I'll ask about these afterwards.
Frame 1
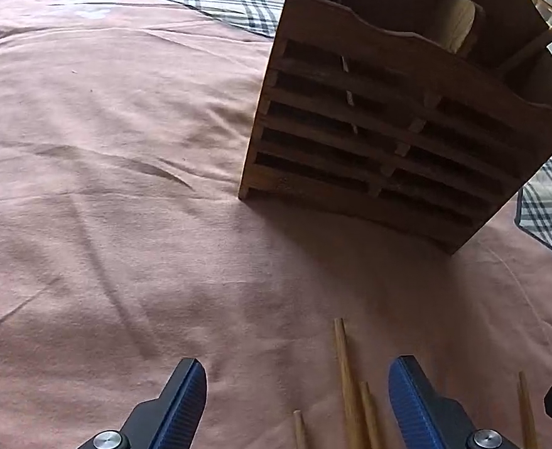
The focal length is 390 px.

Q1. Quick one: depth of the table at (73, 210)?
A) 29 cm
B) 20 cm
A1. B

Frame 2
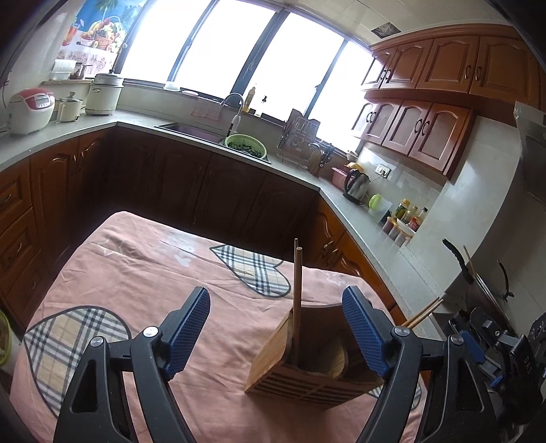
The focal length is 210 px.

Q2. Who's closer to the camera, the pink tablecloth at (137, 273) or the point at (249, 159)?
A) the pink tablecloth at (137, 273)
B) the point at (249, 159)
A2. A

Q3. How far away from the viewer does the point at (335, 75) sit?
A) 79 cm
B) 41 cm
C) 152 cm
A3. C

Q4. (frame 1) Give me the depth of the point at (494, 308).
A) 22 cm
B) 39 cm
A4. A

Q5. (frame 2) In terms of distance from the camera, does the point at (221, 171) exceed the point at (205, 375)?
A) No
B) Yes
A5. B

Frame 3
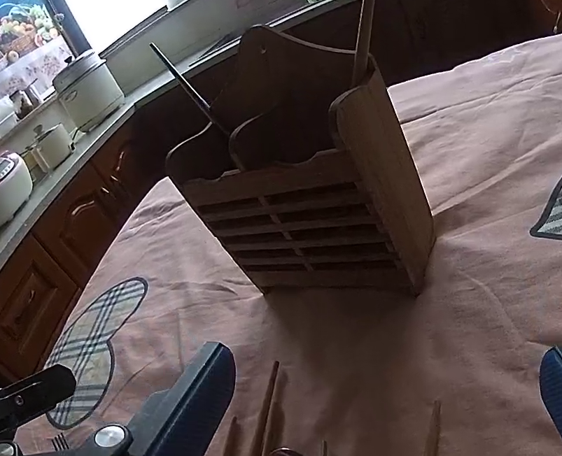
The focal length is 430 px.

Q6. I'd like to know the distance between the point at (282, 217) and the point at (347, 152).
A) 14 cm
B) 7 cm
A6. B

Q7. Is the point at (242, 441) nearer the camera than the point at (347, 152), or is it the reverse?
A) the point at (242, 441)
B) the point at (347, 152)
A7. B

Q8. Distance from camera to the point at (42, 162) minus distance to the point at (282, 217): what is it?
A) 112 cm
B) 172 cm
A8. A

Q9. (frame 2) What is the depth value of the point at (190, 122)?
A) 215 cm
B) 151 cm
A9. B

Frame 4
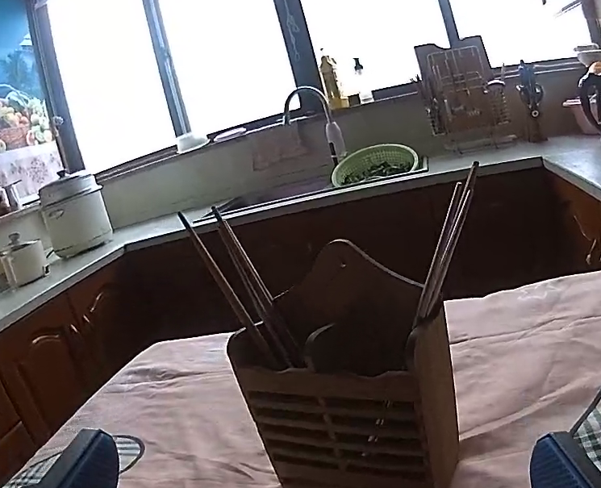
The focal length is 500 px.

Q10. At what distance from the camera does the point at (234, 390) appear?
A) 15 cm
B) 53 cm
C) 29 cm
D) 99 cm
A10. B

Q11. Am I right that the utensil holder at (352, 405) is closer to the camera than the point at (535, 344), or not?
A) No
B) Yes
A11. B

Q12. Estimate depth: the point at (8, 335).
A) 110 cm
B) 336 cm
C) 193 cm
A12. A

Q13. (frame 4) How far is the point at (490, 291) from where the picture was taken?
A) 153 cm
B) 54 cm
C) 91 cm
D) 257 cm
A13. A

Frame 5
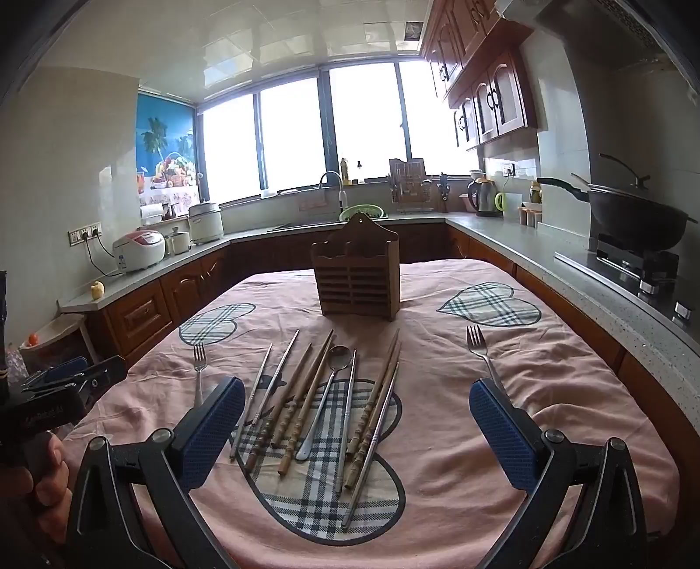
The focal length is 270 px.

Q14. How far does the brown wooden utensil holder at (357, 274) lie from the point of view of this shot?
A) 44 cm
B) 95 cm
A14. A

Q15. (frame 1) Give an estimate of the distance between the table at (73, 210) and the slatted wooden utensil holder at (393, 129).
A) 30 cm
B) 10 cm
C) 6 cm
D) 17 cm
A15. D

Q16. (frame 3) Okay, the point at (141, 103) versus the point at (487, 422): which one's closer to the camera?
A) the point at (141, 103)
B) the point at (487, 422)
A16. B

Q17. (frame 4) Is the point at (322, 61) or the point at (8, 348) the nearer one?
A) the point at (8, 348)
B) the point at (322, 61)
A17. A

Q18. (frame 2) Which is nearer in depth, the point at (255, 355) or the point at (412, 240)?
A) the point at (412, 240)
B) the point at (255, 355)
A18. B

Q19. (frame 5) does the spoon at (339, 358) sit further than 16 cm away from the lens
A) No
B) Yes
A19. B

